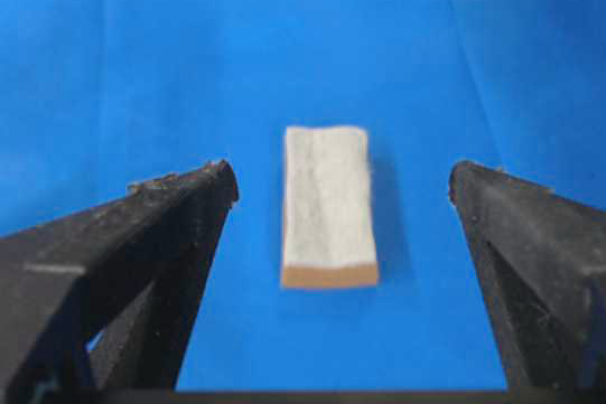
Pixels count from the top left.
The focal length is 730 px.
[request] Quick one: depth of the sponge?
Options: 45 cm | 115 cm | 28 cm | 72 cm
[reply] 45 cm
[request] How wide is the sponge, for grasping purposes in centimeters? A rough figure will do.
[reply] 6 cm
